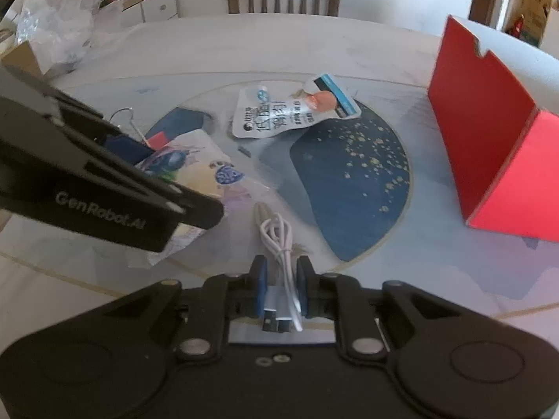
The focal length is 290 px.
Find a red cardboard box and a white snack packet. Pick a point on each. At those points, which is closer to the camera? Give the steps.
Red cardboard box: pixel (519, 117), depth ~ 12.8 cm
White snack packet: pixel (265, 112), depth ~ 26.1 cm
Comparison: 12.8 < 26.1
Closer: red cardboard box
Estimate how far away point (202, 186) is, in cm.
16.4
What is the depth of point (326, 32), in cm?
46.2
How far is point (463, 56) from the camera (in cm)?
21.4
